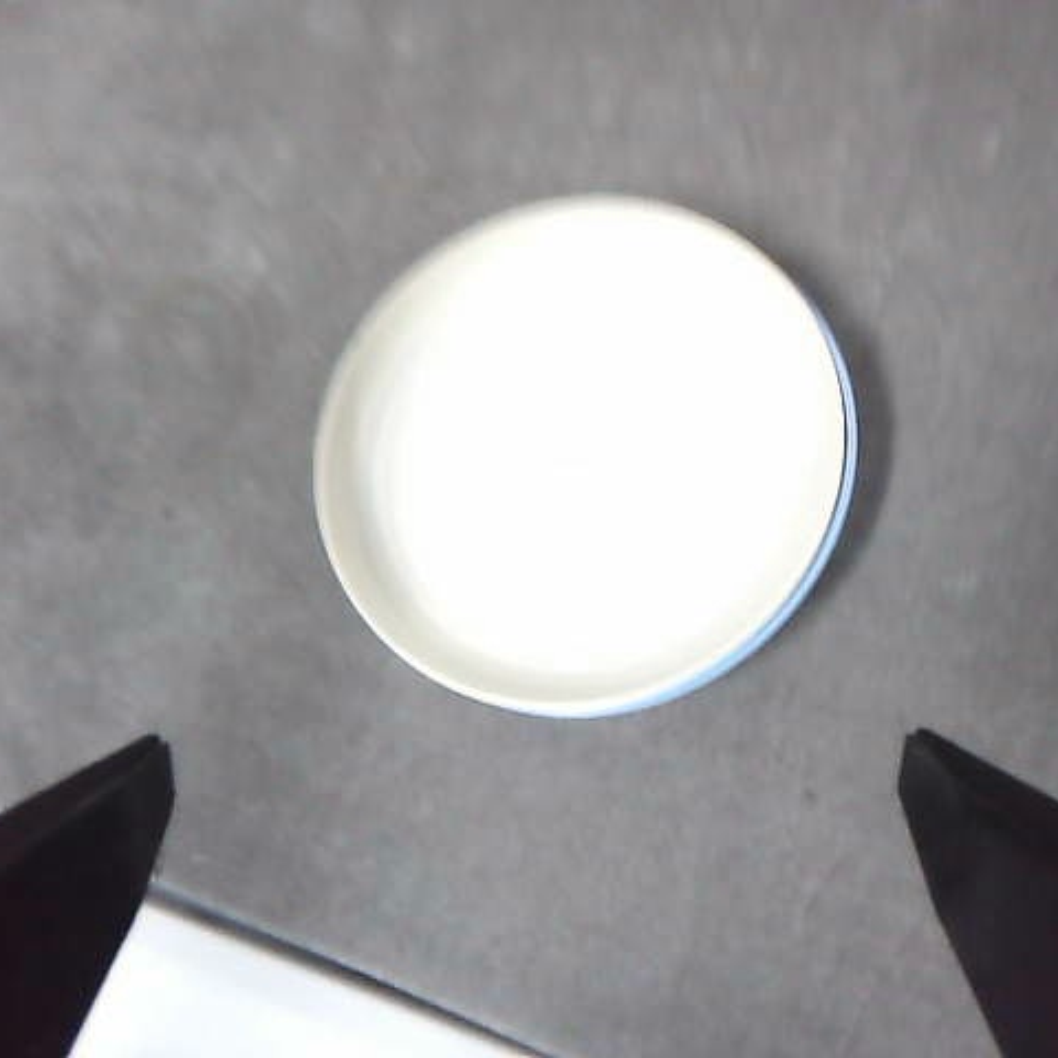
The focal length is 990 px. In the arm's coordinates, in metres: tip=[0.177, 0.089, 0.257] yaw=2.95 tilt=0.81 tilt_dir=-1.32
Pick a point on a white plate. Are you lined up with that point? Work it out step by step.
White plate: pixel (585, 461)
Going straight down, the gripper lands at: (830, 845)
Error right in the image ~ -0.081 m
Error up in the image ~ 0.147 m
Image right, in the arm's axes = (cos(yaw), sin(yaw)) = (cos(2.95), sin(2.95)) = (-0.982, 0.190)
Image up, in the arm's axes = (-sin(yaw), cos(yaw)) = (-0.190, -0.982)
Move = error right * image right + error up * image up = -0.081 * (-0.982, 0.190) + 0.147 * (-0.190, -0.982) = (0.052, -0.160) m
Goal = tip + move = (0.177, 0.089) + (0.052, -0.160) = (0.229, -0.071) m
Distance to move = sqrt(0.052**2 + (-0.160)**2) = 0.168 m
Lined up (within 0.02 m)? 0.168 >= 0.02, so no
